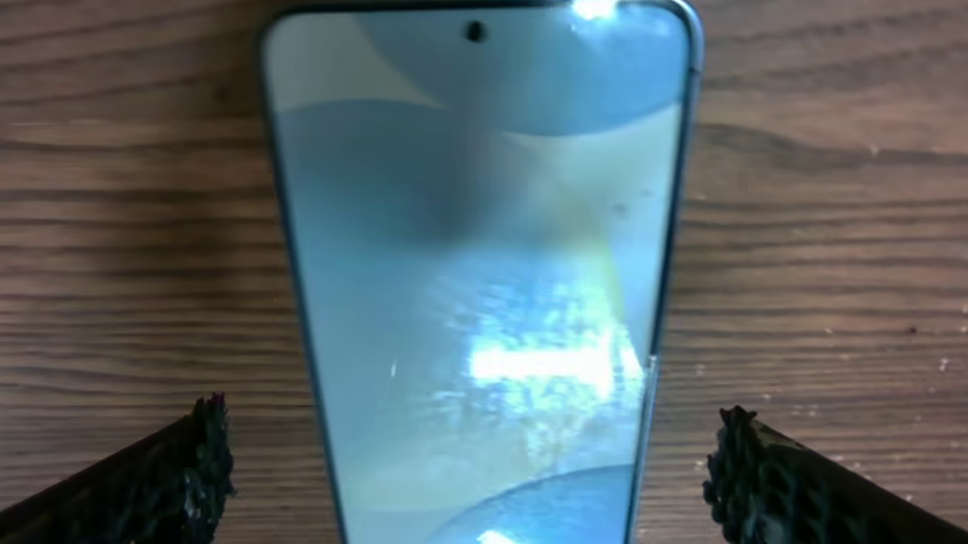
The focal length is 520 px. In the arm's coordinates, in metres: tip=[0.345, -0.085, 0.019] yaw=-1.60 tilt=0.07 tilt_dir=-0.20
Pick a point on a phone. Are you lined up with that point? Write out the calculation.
Phone: pixel (479, 118)
Going straight down, the gripper lands at: (473, 379)
Gap right in the picture: about 0.000 m
Gap up in the picture: about 0.055 m
Picture right, in the arm's axes = (cos(yaw), sin(yaw)) = (cos(-1.60), sin(-1.60)) = (-0.029, -1.000)
Picture up, in the arm's axes = (-sin(yaw), cos(yaw)) = (1.000, -0.029)
Move = gap right * picture right + gap up * picture up = 0.000 * (-0.029, -1.000) + 0.055 * (1.000, -0.029) = (0.055, -0.002) m
New position = tip + move = (0.345, -0.085) + (0.055, -0.002) = (0.400, -0.087) m
Distance to move = sqrt(0.055^2 + (-0.002)^2) = 0.055 m
Lined up (within 0.02 m)? 0.055 >= 0.02, so no
